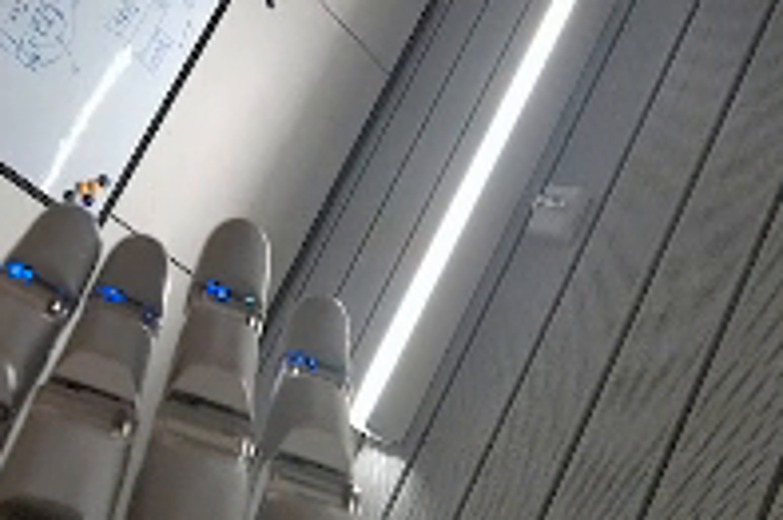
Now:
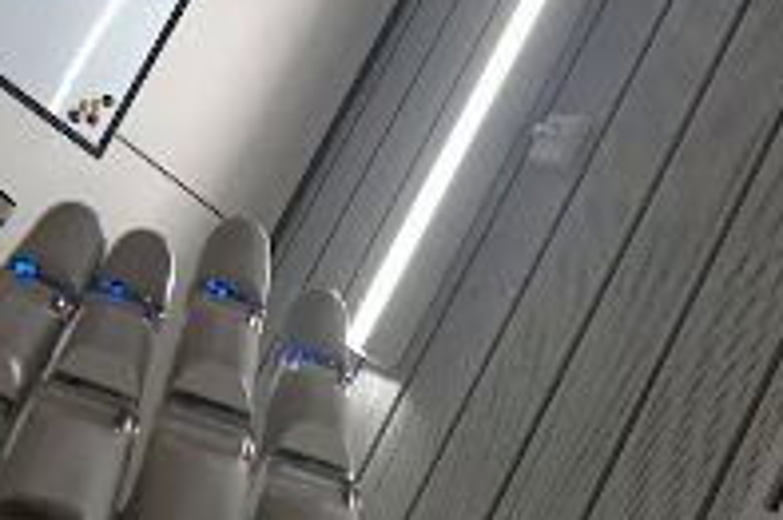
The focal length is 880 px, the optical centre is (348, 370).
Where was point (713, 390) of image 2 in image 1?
[733, 464]
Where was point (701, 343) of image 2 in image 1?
[717, 415]
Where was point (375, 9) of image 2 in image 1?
[367, 86]
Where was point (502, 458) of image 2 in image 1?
out of view
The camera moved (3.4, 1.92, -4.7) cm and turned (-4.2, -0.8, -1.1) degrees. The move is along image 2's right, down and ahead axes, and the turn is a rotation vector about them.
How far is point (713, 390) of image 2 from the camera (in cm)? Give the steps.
Match in image 1: (733, 464)
Lens distortion: small
Without the rotation = (733, 464) rotated by (4.2, 0.8, 1.1) degrees = (744, 407)
Disparity in x = 744 - 713 = 31 px
Pixels from centre = 744 - 348 = 396 px
Depth = (focal length · move right - pixels from centre · move ahead) / disparity = (880 · 3.4 - 396 · (-4.7)) / 31 = (2992 - (-1861.2)) / 31 = 4853.2 / 31 = 156.6 cm
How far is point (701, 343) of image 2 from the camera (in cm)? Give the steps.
Match in image 1: (717, 415)
Lens distortion: small
Without the rotation = (717, 415) rotated by (4.2, 0.8, 1.1) degrees = (731, 358)
Disparity in x = 731 - 701 = 30 px
Pixels from centre = 731 - 348 = 383 px
Depth = (focal length · move right - pixels from centre · move ahead) / disparity = (880 · 3.4 - 383 · (-4.7)) / 30 = (2992 - (-1800.1)) / 30 = 4792.1 / 30 = 159.7 cm
